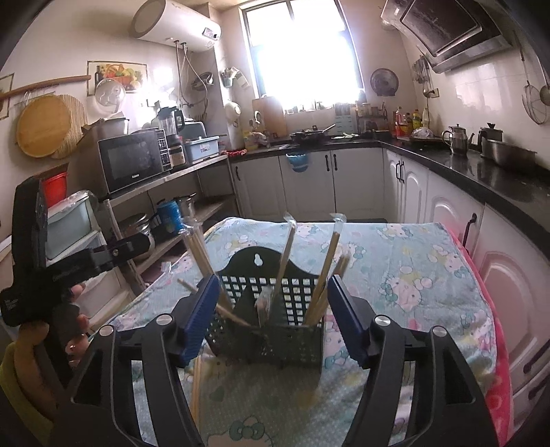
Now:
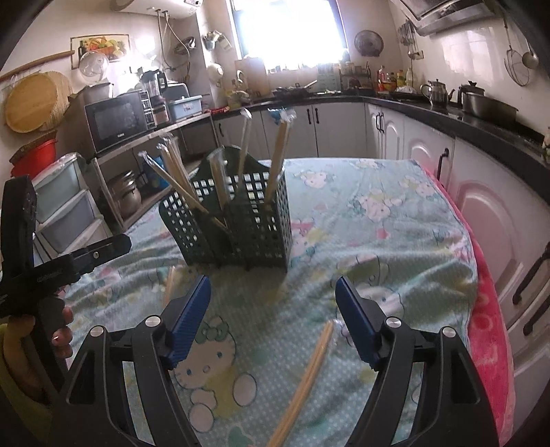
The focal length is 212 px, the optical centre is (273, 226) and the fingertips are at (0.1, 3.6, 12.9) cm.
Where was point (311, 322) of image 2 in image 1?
[344, 424]
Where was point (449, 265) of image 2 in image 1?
[472, 359]
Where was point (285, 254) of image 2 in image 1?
[320, 359]
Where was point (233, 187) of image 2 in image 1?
[268, 288]
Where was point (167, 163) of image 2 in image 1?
[189, 247]
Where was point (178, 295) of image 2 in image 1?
[207, 390]
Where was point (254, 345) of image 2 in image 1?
[291, 445]
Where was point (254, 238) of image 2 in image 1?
[289, 342]
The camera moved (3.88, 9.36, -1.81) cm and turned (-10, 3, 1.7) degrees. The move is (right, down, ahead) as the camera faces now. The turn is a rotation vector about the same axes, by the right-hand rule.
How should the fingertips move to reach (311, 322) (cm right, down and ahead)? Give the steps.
In image 1: (344, 424)
Lens distortion: too large to triangulate
Estimated depth ≈ 21.4 cm
Right of the camera ≈ 4.3 cm
Down from the camera ≈ 10.7 cm
Offset = (right, down, depth) − fingertips = (4.3, 10.7, 21.4) − (0.1, 3.6, 12.9) = (4.2, 7.1, 8.5) cm
Between the fingers? no
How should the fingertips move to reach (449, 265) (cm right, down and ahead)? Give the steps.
In image 1: (472, 359)
Lens distortion: too large to triangulate
Estimated depth ≈ 19.9 cm
Right of the camera ≈ 22.9 cm
Down from the camera ≈ 5.1 cm
Offset = (right, down, depth) − fingertips = (22.9, 5.1, 19.9) − (0.1, 3.6, 12.9) = (22.8, 1.5, 7.0) cm
Between the fingers? no
